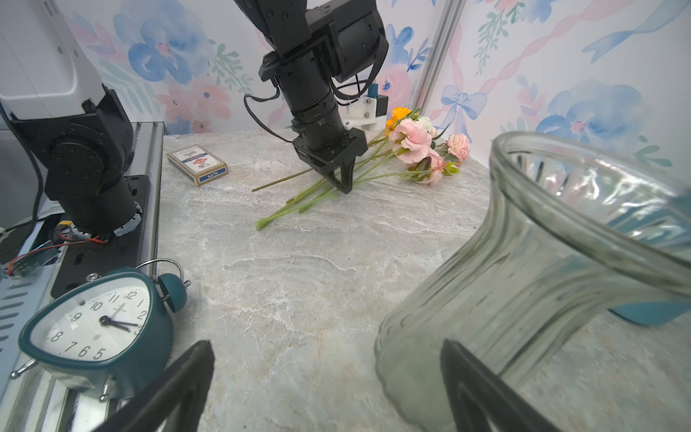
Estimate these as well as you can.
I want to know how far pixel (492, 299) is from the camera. about 12.8 centimetres
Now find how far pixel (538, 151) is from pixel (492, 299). about 8.3 centimetres
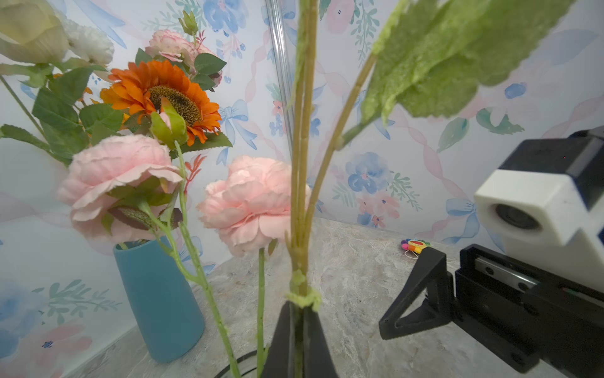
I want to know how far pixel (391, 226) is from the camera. about 71.8 centimetres
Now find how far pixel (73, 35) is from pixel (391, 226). about 81.1 centimetres
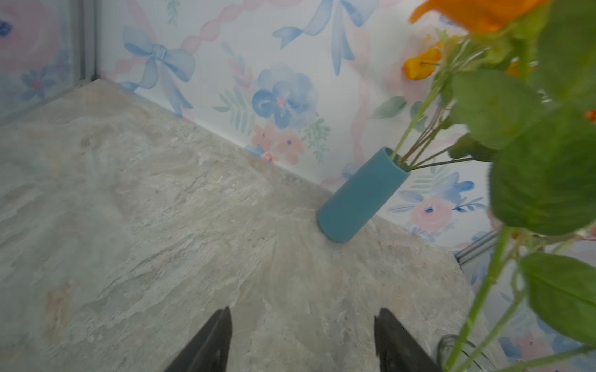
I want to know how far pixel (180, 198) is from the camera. about 41.2 centimetres
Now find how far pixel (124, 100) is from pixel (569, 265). about 66.1 centimetres
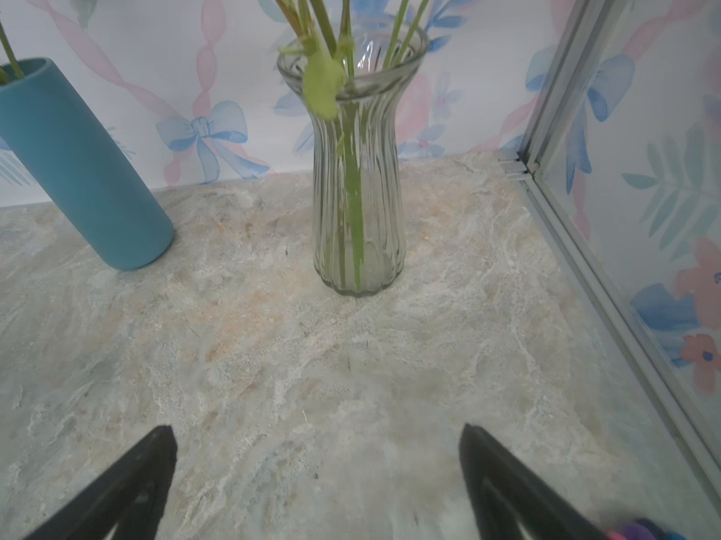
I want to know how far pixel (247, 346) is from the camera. about 31.1 centimetres
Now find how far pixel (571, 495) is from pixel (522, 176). about 37.7 centimetres
